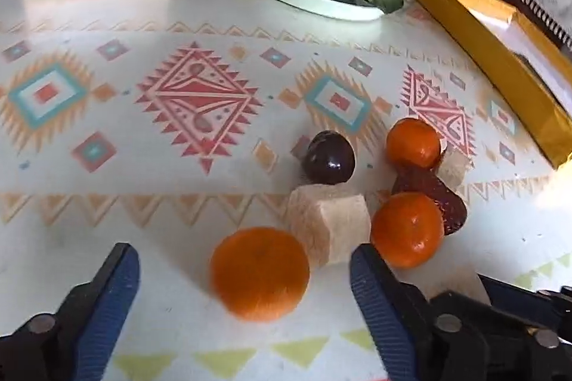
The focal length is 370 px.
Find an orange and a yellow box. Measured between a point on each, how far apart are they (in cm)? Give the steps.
Orange: at (257, 267), depth ≈ 11.8 cm
Yellow box: at (463, 9), depth ≈ 34.9 cm
Offset in the image plane ≈ 32.2 cm
Depth offset = 34.9 − 11.8 = 23.1 cm
Total distance = √(offset in the image plane² + depth offset²) = √(32.2² + 23.1²) = 39.6 cm
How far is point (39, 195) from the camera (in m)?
0.150
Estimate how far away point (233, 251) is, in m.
0.123
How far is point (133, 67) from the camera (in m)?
0.221
